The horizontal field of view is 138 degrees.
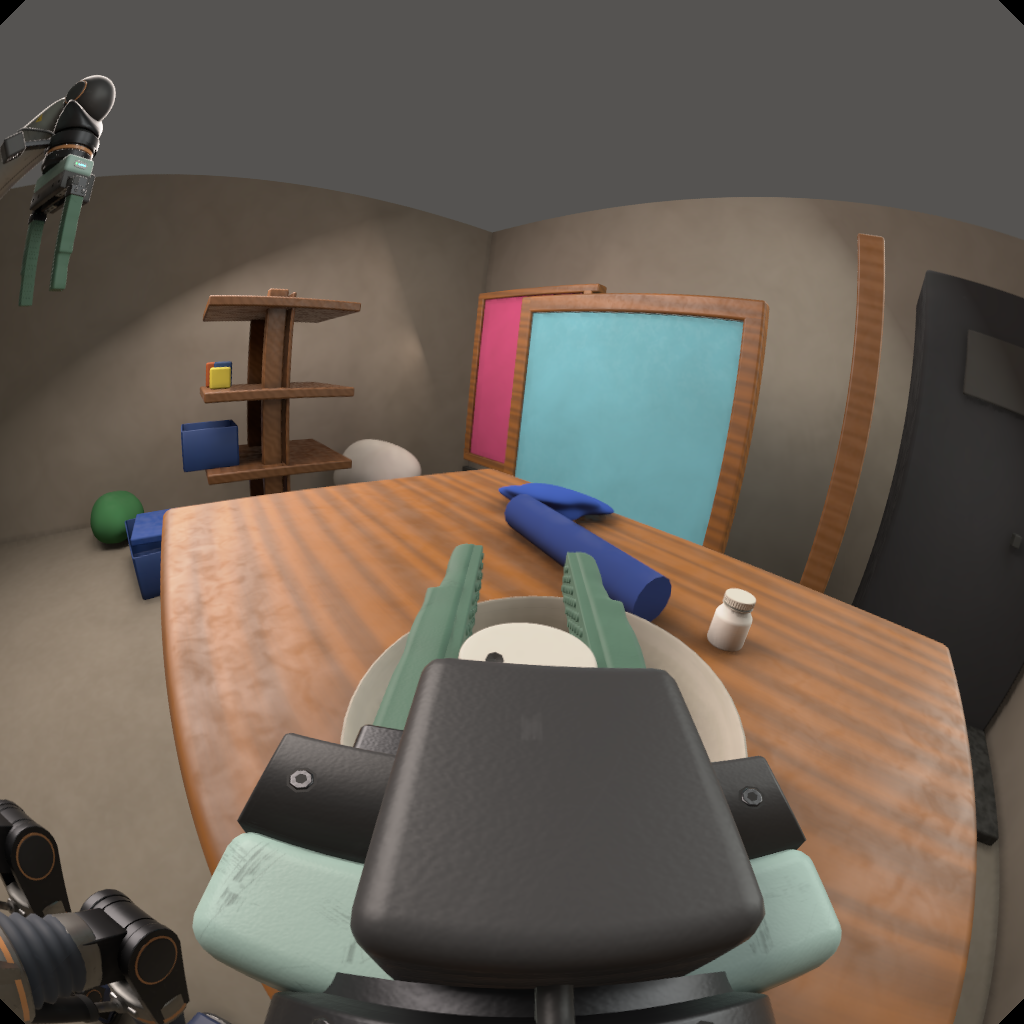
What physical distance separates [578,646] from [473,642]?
0.025 metres

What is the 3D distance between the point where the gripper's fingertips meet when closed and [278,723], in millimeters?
237

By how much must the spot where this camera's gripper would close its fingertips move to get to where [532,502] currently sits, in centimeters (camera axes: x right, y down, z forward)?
(2.7, -3.6, 47.6)

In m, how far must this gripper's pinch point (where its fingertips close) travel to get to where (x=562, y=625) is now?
0.180

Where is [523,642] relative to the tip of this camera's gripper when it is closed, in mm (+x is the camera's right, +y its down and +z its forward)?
(-2, 9, -69)

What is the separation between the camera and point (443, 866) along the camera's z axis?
23 millimetres

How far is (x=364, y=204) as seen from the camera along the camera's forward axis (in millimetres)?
2618

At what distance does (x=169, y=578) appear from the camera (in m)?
0.396

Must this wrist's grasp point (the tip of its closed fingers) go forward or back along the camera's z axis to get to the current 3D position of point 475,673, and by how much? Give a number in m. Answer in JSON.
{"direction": "back", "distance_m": 0.122}

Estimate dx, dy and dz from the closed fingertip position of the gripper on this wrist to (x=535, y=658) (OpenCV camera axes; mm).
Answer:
(1, 11, -76)

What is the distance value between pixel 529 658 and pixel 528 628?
1.3cm

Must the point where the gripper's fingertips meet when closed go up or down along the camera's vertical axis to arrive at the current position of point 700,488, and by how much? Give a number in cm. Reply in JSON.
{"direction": "up", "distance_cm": 11.2}

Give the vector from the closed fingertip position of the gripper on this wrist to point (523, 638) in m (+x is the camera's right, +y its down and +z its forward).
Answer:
(-0.002, 0.008, -0.068)

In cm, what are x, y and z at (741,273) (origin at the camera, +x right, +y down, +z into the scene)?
(139.1, -144.5, 203.9)

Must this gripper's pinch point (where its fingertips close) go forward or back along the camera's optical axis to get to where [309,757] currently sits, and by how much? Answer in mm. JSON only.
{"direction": "back", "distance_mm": 115}

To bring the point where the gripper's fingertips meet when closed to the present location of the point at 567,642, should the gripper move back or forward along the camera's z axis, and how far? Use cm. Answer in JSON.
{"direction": "back", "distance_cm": 6.8}

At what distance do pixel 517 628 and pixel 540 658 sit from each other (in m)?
0.014

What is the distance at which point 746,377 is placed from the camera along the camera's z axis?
1.296 meters

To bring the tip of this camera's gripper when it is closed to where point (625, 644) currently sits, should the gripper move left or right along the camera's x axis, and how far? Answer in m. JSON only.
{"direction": "right", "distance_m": 0.025}

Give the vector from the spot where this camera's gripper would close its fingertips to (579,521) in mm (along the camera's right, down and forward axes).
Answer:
(118, -5, 601)
